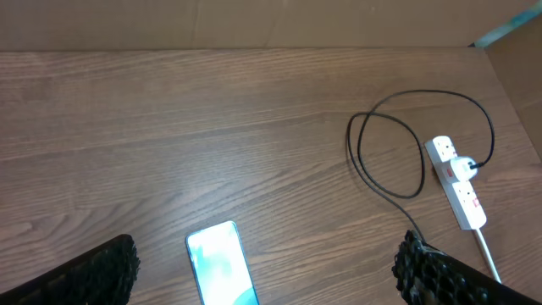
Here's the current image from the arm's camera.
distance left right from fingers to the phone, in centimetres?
Left: 8.6cm

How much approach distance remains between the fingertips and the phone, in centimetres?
Around 23.7cm

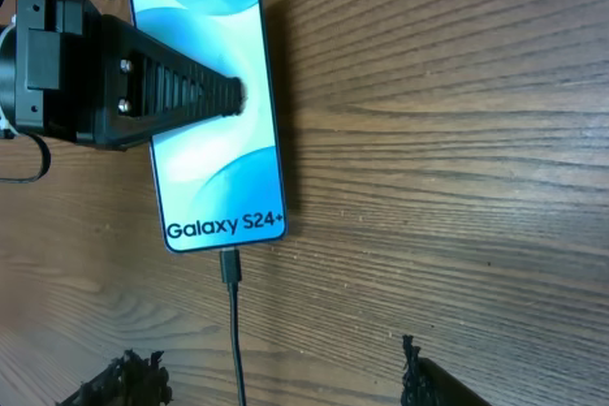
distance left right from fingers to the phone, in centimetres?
Left: 4.2cm

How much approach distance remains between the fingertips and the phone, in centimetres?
Around 17.0cm

